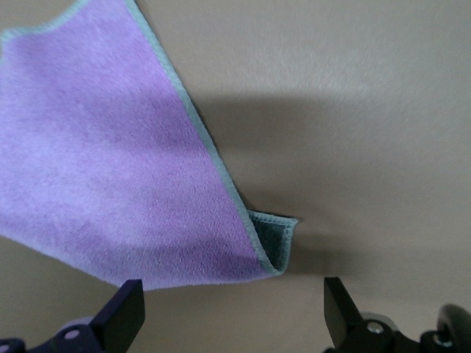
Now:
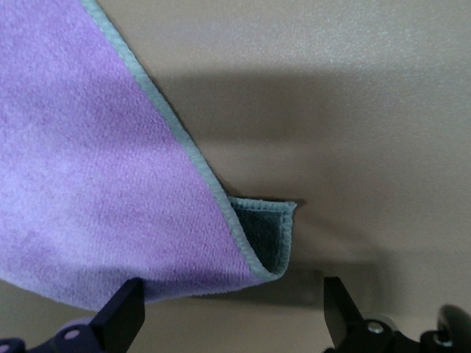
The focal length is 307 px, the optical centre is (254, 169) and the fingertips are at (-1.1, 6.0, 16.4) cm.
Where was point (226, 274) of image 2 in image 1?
[241, 268]
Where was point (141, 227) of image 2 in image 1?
[178, 227]
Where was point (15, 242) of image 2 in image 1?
[72, 229]
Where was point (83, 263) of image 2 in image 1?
[128, 251]
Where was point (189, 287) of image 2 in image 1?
[211, 276]
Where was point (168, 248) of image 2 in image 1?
[197, 245]
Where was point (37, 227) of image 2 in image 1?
[93, 219]
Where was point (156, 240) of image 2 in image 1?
[188, 238]
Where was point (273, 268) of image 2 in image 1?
[276, 266]
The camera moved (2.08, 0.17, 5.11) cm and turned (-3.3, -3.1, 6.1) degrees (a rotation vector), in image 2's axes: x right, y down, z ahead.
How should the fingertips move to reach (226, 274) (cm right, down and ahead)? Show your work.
In image 1: (241, 268)
Lens distortion: small
Corrected for the turn = (241, 268) rotated by (3.3, 3.1, -6.1) degrees = (267, 249)
Disparity in x = 267 - 226 = 41 px
Pixels from centre = 267 - 254 = 13 px
Depth = (focal length * move right - pixels from centre * move ahead) / disparity = (307 * 2.08 - 13 * 5.11) / 41 = (638.56 - 66.43) / 41 = 572.13 / 41 = 14.0 cm
Right of the camera = (x - centre x) * depth / focal length = (226 - 254) * 14.0 / 307 = -1.3 cm
Down from the camera = (y - centre y) * depth / focal length = (274 - 169) * 14.0 / 307 = 4.8 cm
From the fingertips = (right, down, depth) - fingertips = (-1.3, 4.8, 14.0) - (-1.1, 6.0, 16.4) = (-0.2, -1.2, -2.4) cm
Between the fingers? maybe
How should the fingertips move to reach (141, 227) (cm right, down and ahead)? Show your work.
In image 1: (178, 227)
Lens distortion: small
Corrected for the turn = (178, 227) rotated by (3.3, 3.1, -6.1) degrees = (202, 215)
Disparity in x = 202 - 141 = 61 px
Pixels from centre = 202 - 254 = -52 px
Depth = (focal length * move right - pixels from centre * move ahead) / disparity = (307 * 2.08 - (-52) * 5.11) / 61 = (638.56 - (-265.72)) / 61 = 904.28 / 61 = 14.8 cm
Right of the camera = (x - centre x) * depth / focal length = (141 - 254) * 14.8 / 307 = -5.4 cm
Down from the camera = (y - centre y) * depth / focal length = (227 - 169) * 14.8 / 307 = 2.8 cm
From the fingertips = (right, down, depth) - fingertips = (-5.4, 2.8, 14.8) - (-1.1, 6.0, 16.4) = (-4.3, -3.2, -1.6) cm
Between the fingers? no
